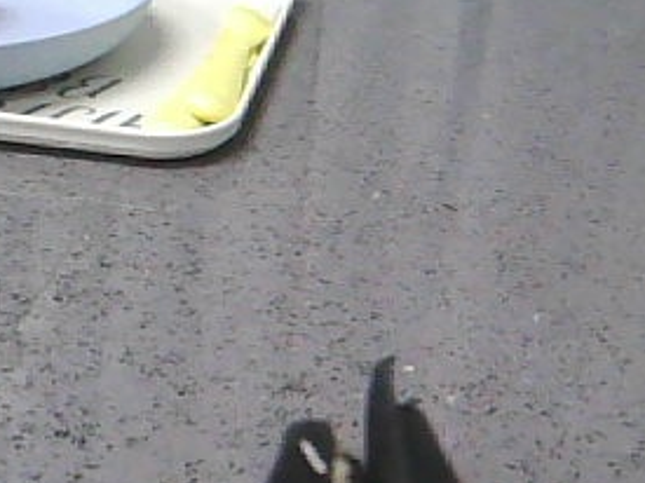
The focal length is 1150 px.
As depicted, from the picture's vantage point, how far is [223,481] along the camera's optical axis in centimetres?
28.5

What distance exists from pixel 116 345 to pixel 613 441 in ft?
0.46

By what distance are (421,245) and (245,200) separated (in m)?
0.07

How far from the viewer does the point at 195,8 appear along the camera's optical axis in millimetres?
620

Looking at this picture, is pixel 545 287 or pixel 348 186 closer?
pixel 545 287

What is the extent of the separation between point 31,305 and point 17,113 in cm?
11.7

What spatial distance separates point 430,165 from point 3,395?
21.3 centimetres

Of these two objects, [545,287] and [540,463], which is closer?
[540,463]

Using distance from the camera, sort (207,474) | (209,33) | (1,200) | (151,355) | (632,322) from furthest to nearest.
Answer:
1. (209,33)
2. (1,200)
3. (632,322)
4. (151,355)
5. (207,474)

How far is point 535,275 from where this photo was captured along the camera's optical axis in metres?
0.39

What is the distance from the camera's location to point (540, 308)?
37.1 cm

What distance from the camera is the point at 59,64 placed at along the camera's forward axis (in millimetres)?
479

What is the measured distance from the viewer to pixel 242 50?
539 mm

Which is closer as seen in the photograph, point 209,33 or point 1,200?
point 1,200

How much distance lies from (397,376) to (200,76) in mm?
220

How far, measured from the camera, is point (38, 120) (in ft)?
1.44

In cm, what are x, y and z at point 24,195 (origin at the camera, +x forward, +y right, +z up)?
(41.4, -10.6, 1.6)

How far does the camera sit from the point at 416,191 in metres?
0.44

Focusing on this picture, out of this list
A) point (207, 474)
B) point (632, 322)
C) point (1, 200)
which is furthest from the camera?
point (1, 200)

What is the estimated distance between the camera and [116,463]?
28.8 cm

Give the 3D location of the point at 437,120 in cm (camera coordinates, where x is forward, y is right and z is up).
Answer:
(51.0, 5.1, 5.4)

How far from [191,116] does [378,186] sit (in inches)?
3.25

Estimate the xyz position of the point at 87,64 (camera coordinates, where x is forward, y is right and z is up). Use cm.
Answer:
(53.1, -10.8, 8.2)
